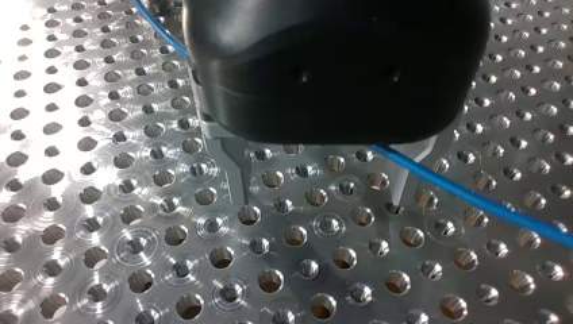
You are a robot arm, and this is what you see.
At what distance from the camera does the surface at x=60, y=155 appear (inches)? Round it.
7 in
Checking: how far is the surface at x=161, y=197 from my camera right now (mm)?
166 mm
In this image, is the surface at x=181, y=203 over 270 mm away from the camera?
no
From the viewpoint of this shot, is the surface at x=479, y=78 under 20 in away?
yes
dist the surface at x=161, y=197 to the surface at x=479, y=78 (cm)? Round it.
17 cm
